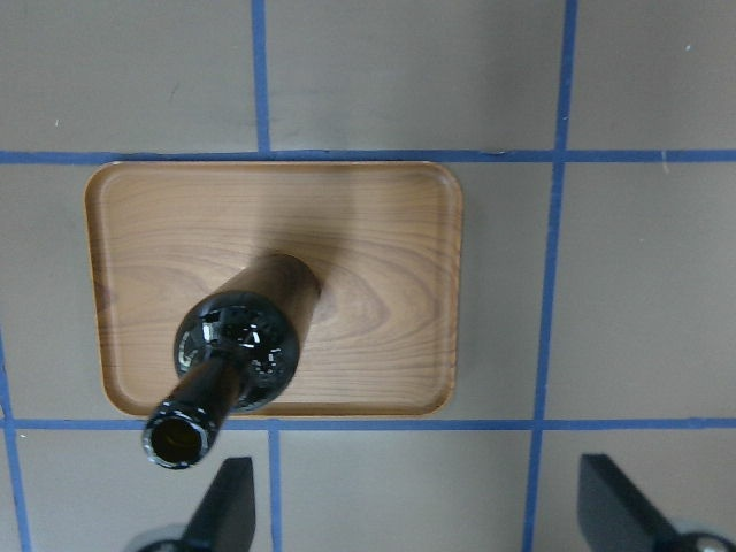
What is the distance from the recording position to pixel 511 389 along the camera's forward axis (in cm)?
49.1

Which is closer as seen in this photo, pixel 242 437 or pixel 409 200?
pixel 409 200

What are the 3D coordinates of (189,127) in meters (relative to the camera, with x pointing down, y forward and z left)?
(-0.124, 0.444, 0.154)

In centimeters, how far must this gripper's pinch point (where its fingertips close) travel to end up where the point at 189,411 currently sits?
11.8

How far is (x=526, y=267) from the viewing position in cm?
46.9

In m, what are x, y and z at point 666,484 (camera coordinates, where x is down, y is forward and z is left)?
(0.203, 0.511, -0.283)

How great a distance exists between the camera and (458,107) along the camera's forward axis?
0.443 meters

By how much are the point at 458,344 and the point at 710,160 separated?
26.6 cm

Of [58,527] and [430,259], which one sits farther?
[58,527]

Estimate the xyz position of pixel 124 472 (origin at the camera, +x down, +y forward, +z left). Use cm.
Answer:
(18.7, 50.3, 23.5)

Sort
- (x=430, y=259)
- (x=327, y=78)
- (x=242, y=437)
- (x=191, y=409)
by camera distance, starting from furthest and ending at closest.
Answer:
(x=242, y=437) > (x=430, y=259) > (x=327, y=78) > (x=191, y=409)

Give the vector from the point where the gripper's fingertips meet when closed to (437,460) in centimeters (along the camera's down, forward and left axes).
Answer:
(11.7, 34.3, -4.9)

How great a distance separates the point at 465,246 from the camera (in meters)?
0.465

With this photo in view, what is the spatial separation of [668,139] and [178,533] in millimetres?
576

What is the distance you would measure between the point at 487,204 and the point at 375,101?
128 millimetres

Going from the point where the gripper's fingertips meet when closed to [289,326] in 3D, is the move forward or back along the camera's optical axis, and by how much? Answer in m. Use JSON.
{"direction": "forward", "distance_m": 0.157}

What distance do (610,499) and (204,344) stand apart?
221mm

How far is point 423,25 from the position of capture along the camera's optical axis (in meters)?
0.431

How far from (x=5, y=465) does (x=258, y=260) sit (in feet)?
1.048

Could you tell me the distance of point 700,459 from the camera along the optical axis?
0.506 m

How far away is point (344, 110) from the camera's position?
44.3 centimetres

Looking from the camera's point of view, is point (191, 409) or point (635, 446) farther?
point (635, 446)

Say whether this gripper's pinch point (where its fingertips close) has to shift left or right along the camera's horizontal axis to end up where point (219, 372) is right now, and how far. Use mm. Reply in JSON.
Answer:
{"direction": "left", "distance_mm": 89}

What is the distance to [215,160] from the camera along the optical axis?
1.473ft

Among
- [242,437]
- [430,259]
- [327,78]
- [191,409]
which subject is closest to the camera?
[191,409]

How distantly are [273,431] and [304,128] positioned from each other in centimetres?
27.6

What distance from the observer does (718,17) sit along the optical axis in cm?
43.1
